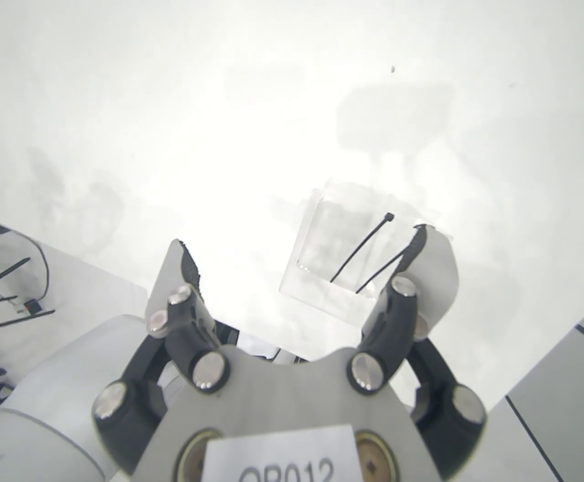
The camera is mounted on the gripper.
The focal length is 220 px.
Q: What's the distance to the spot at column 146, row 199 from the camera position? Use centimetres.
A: About 23.5 cm
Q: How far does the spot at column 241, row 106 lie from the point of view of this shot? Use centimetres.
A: About 17.4 cm
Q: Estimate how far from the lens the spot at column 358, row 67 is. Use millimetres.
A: About 145 mm
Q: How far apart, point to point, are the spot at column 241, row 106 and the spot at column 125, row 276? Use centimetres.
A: About 28.4 cm
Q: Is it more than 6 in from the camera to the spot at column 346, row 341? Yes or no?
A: Yes
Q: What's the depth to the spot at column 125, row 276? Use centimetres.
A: About 28.9 cm
